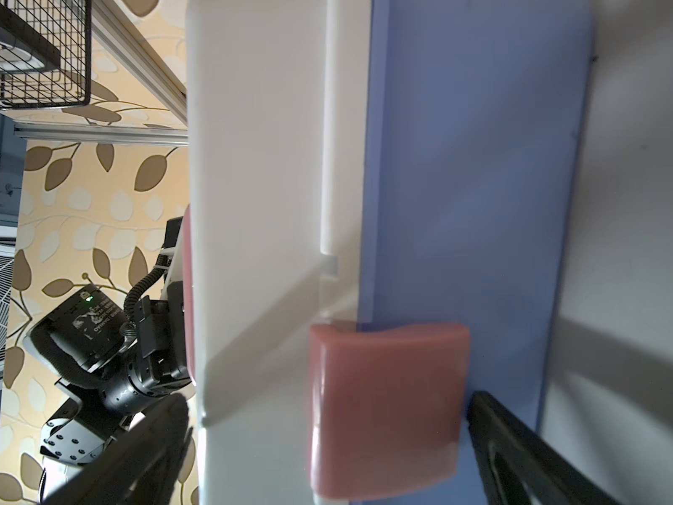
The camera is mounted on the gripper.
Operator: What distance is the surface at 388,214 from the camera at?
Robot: 8.3 cm
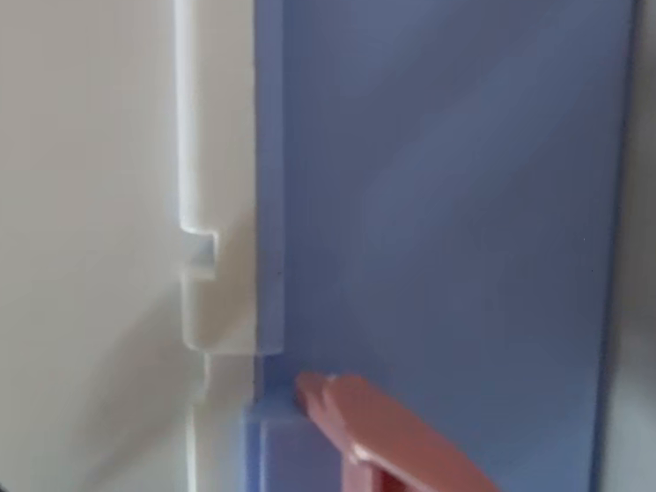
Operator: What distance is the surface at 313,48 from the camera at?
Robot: 9.2 cm
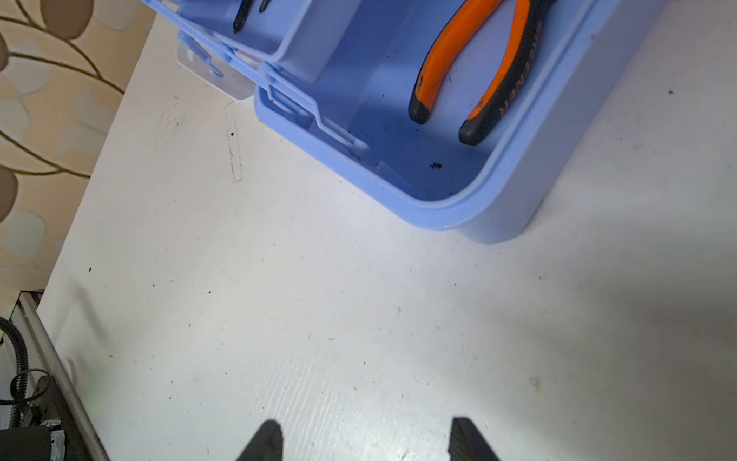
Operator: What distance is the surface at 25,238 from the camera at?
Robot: 53.6 cm
